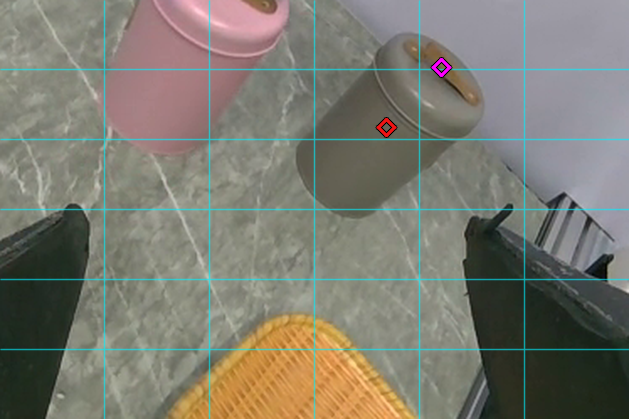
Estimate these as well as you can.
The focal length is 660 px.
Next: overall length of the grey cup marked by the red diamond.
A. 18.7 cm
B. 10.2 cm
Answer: A
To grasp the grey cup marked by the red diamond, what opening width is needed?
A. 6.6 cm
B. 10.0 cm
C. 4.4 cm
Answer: B
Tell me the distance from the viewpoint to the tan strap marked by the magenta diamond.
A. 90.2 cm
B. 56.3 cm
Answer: B
